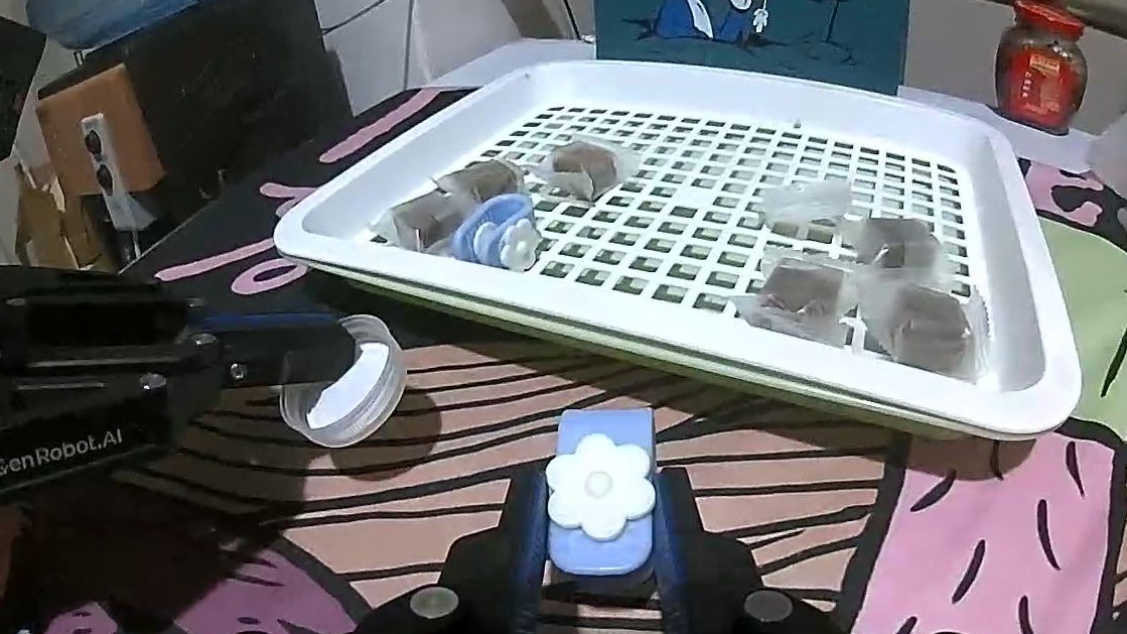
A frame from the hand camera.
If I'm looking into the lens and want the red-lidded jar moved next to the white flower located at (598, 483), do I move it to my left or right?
right
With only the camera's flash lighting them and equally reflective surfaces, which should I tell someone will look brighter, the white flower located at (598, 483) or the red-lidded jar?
the white flower
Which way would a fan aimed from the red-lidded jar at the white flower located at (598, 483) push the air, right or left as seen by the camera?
left
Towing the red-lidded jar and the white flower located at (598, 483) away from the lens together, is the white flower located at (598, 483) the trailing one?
yes
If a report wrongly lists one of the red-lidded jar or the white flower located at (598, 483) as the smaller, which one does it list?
the red-lidded jar
